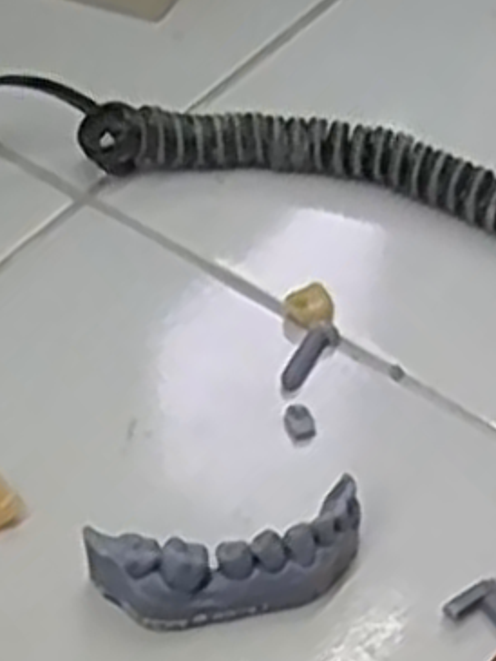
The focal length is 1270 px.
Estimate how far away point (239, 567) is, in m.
0.28
